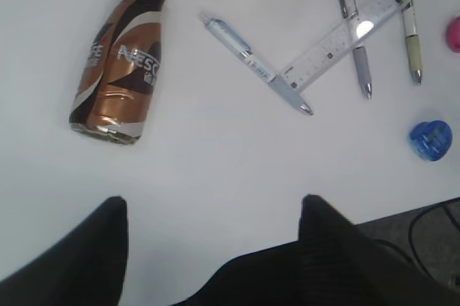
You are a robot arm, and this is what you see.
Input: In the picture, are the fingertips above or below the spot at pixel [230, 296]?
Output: Above.
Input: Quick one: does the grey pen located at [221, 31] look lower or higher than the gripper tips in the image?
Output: Higher.
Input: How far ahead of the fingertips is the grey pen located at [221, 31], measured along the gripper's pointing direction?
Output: ~27.8 cm.
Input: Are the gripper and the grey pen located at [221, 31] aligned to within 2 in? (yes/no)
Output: Yes.
